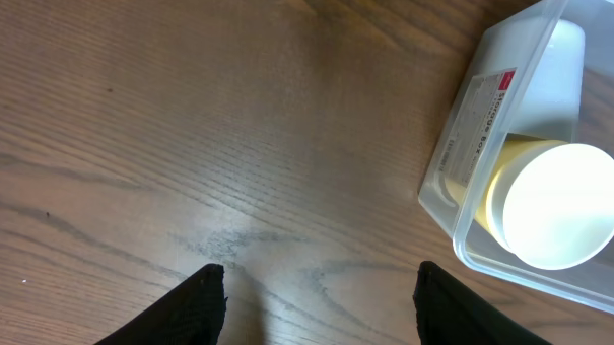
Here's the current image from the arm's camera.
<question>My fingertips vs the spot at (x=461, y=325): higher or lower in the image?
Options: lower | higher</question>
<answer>higher</answer>
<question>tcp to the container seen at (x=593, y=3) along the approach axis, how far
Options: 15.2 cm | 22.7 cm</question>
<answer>15.2 cm</answer>
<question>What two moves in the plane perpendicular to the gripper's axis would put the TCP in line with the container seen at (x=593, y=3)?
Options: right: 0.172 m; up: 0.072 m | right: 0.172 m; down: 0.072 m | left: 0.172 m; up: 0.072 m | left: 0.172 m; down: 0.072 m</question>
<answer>right: 0.172 m; up: 0.072 m</answer>
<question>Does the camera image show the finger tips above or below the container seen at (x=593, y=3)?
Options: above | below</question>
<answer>below</answer>
